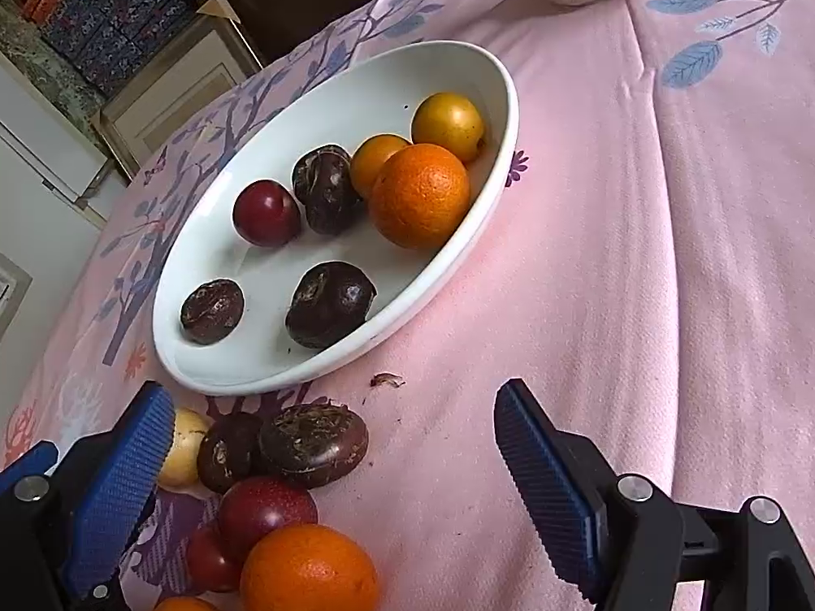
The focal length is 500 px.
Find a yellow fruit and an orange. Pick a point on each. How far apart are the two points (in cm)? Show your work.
Yellow fruit: at (448, 121), depth ≈ 22.9 cm
Orange: at (308, 587), depth ≈ 12.8 cm
Offset across the image ≈ 17.6 cm
Depth offset = 22.9 − 12.8 = 10.1 cm
Straight-line distance = √(offset across the image² + depth offset²) = √(17.6² + 10.1²) = 20.3 cm
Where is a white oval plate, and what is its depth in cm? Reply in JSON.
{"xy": [380, 92], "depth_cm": 34.2}
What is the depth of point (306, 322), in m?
0.217
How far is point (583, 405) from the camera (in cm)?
14.3
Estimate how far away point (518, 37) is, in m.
0.304
